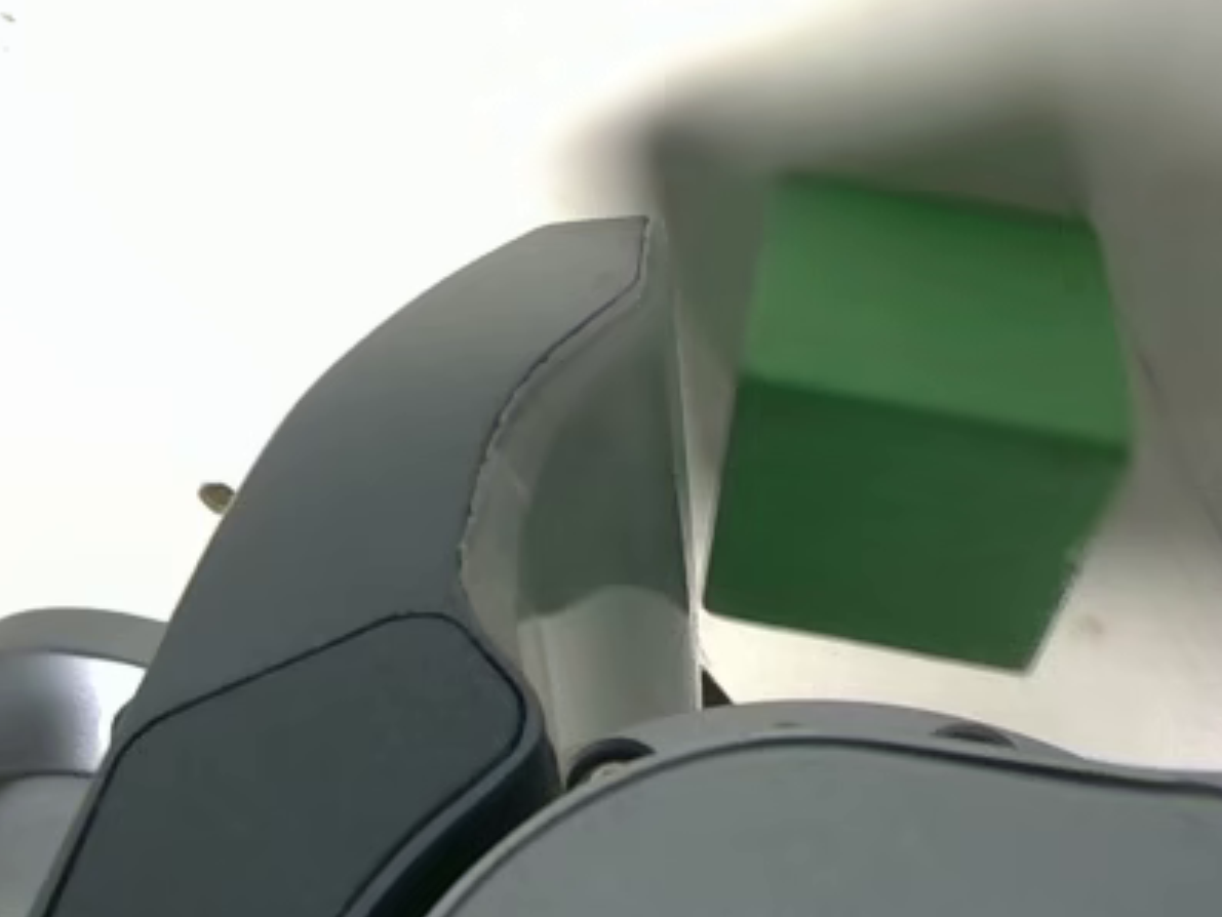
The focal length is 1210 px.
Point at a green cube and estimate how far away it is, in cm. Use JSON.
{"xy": [928, 453], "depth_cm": 11.7}
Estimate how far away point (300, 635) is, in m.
0.074
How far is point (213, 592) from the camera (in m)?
0.078
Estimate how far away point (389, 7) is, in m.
0.143
